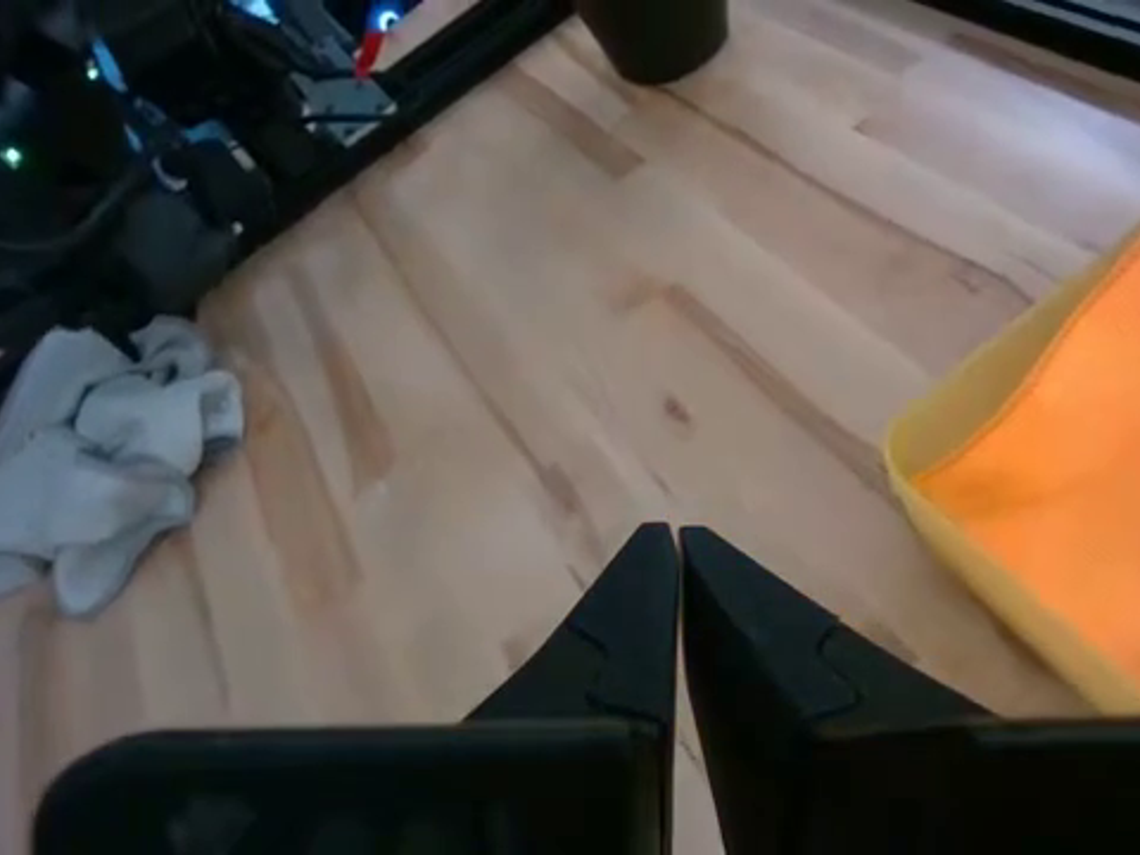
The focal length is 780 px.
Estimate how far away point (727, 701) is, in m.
0.081
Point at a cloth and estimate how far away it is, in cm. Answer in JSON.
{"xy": [112, 423], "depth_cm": 44.4}
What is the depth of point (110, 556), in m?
0.438
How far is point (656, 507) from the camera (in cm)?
34.7
